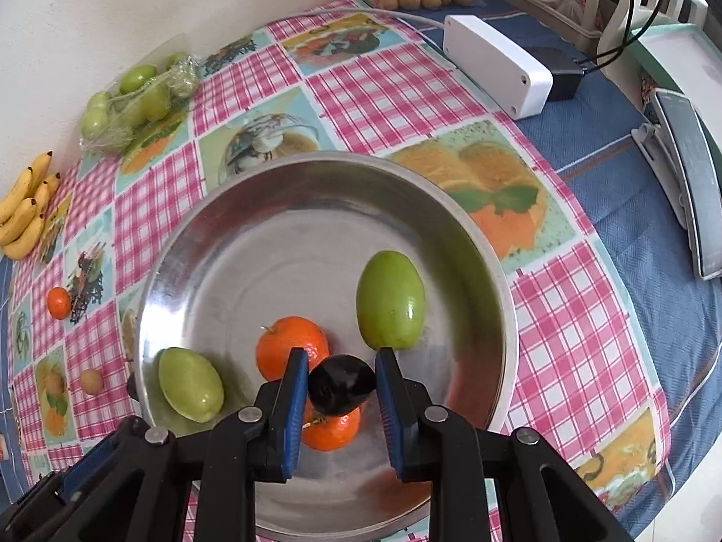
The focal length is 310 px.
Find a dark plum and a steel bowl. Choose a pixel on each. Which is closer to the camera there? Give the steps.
Dark plum: pixel (339, 383), depth ≈ 11.4 cm
Steel bowl: pixel (289, 194), depth ≈ 20.4 cm
Depths: 11.4 < 20.4
Answer: dark plum
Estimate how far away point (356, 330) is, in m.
0.182
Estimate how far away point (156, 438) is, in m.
0.064
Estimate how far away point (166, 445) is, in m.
0.063
